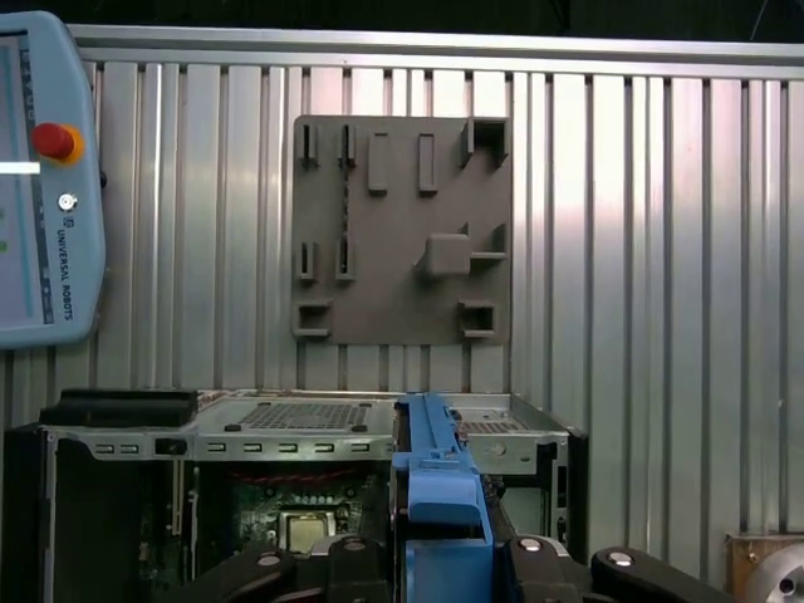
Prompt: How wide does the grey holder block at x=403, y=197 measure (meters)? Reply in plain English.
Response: Maybe 0.200 m.

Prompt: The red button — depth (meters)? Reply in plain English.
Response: Close to 0.411 m.

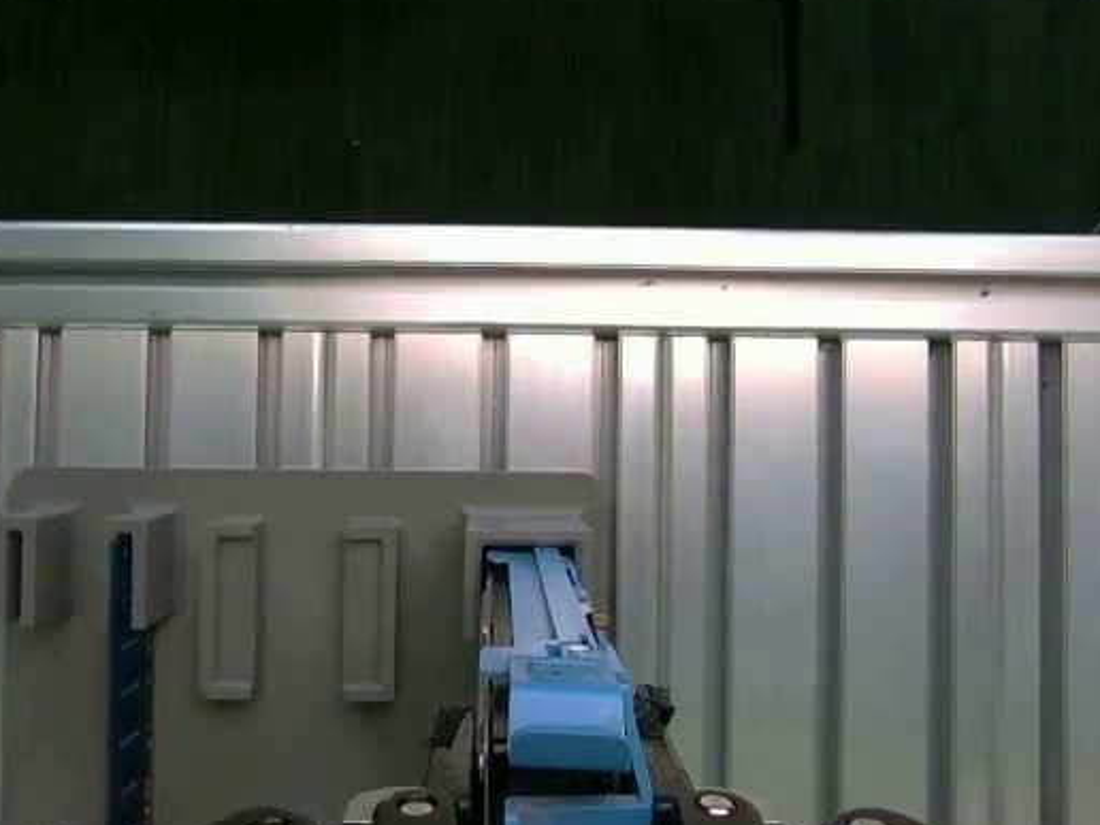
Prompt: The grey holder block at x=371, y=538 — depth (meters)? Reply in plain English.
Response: Close to 0.281 m.

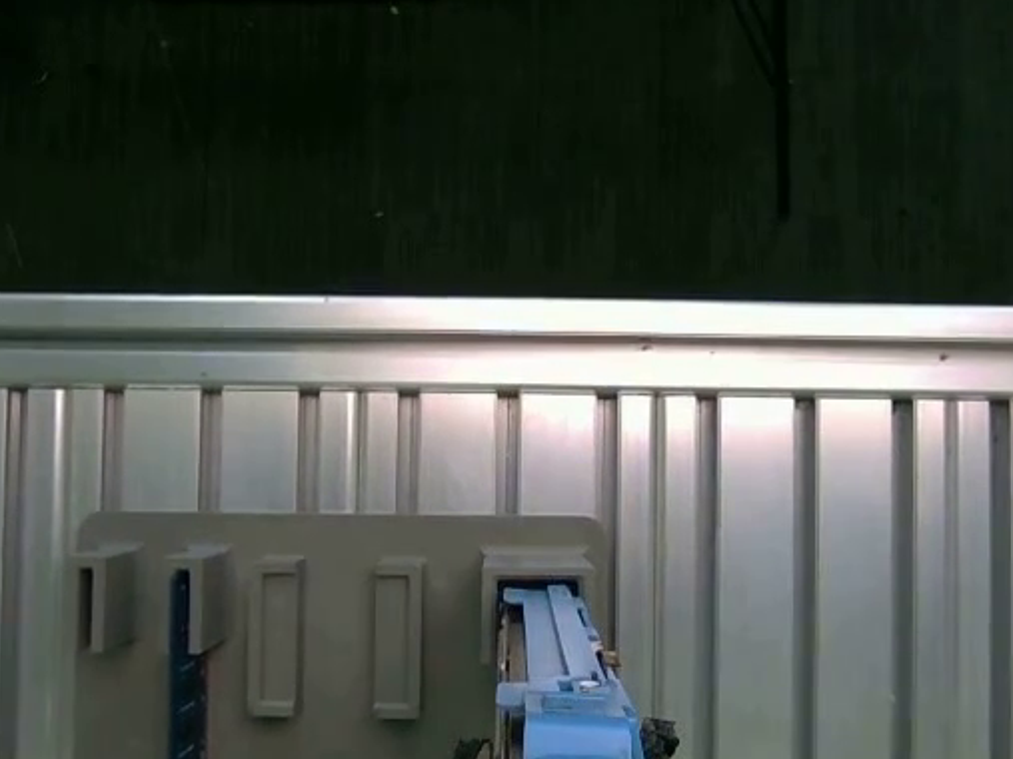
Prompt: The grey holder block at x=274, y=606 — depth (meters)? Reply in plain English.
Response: Close to 0.299 m.

